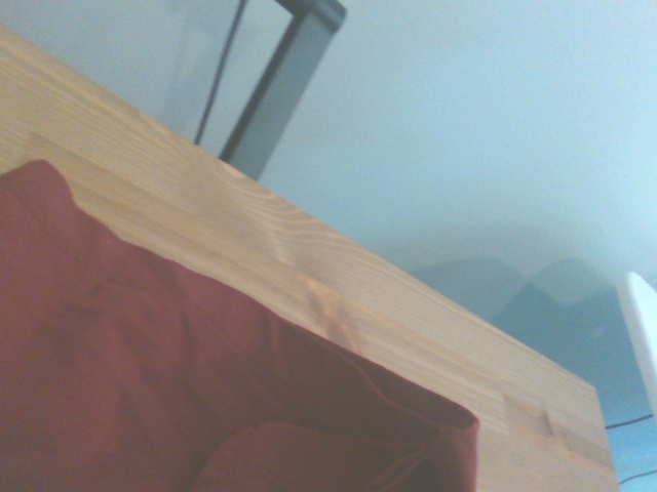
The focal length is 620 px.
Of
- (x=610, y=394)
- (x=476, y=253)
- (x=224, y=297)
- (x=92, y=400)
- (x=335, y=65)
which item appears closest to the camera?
(x=92, y=400)

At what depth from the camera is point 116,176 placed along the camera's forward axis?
10.46 inches

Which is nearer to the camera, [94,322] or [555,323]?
[94,322]

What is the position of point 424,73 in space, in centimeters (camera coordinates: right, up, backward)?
(10.0, 18.2, -63.0)

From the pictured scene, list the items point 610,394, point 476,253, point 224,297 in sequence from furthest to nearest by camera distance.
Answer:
point 610,394 → point 476,253 → point 224,297

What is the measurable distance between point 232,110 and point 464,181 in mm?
311

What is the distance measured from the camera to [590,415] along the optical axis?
548mm

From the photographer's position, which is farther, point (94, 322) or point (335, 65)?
point (335, 65)

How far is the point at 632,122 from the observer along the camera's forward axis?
718 mm

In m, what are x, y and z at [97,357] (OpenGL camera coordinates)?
(-0.080, -0.037, -0.220)

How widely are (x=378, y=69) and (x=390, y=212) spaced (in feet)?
0.827

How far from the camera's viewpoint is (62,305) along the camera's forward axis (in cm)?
22.1

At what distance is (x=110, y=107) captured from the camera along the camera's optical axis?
279mm

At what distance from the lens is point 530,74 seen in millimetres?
643

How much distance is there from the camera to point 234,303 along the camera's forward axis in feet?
0.919

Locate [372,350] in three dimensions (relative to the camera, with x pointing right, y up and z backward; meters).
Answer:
(0.026, -0.055, -0.349)

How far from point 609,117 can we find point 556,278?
387mm

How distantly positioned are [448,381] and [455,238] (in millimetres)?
530

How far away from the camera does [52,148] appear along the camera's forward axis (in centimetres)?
24.8

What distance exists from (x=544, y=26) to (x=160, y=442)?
537mm

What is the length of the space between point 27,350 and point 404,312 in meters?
0.239

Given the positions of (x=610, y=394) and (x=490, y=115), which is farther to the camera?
(x=610, y=394)

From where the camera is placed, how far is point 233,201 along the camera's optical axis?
1.033 ft
